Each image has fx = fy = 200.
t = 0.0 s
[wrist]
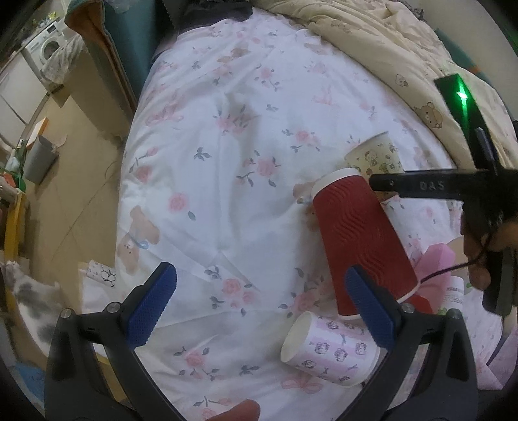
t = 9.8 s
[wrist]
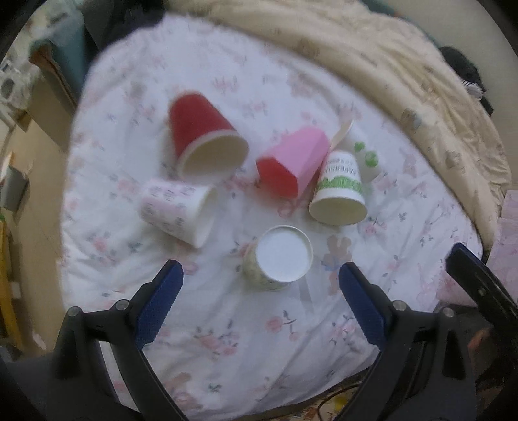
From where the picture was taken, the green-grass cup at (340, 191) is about 0.208 metres away.
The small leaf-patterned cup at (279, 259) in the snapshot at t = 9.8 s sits 0.175 metres from the camera.
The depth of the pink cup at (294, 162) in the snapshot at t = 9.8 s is 0.219 metres.
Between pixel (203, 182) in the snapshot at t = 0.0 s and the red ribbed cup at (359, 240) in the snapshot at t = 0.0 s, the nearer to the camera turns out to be the red ribbed cup at (359, 240) in the snapshot at t = 0.0 s.
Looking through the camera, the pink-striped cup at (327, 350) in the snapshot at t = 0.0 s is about 0.119 metres away.
